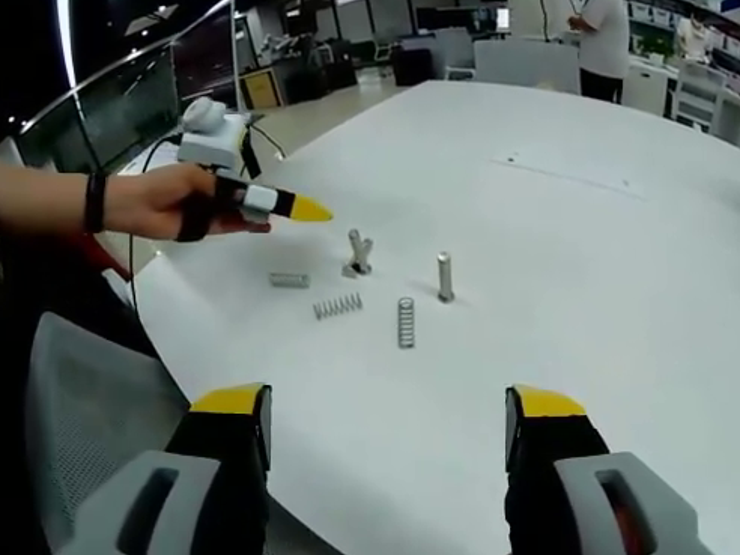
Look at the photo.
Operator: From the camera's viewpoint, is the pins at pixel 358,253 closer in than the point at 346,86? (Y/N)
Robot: Y.
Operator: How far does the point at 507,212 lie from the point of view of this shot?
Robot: Roughly 39.9 cm.
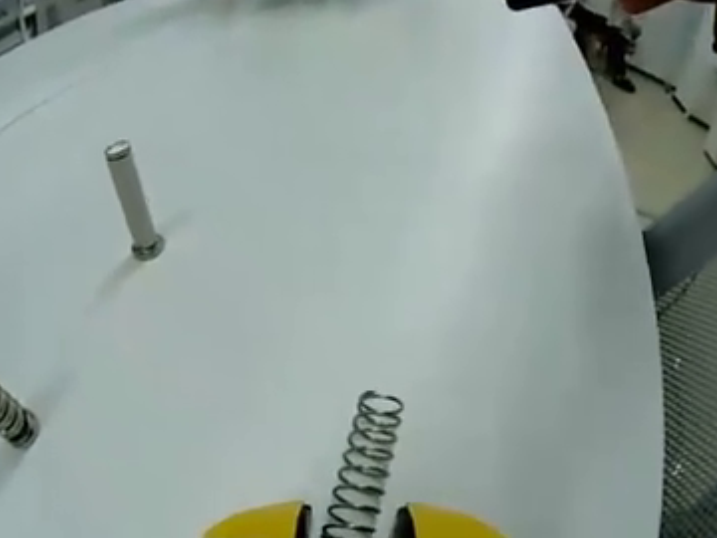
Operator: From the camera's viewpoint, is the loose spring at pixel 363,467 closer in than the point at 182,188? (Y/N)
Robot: Y.
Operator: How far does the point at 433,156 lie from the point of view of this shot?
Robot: Roughly 26.4 cm.
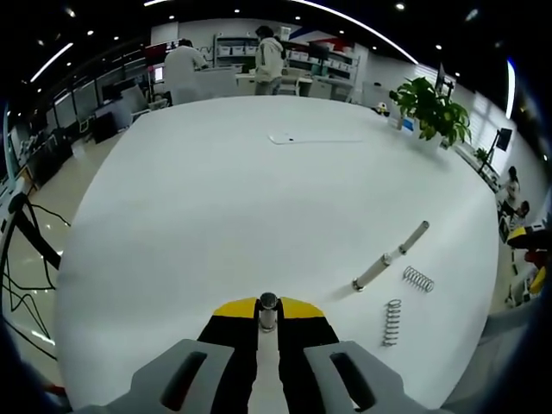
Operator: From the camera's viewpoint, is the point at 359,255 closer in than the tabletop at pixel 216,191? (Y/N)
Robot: Y.
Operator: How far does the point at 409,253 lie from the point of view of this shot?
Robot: Roughly 20.4 cm.
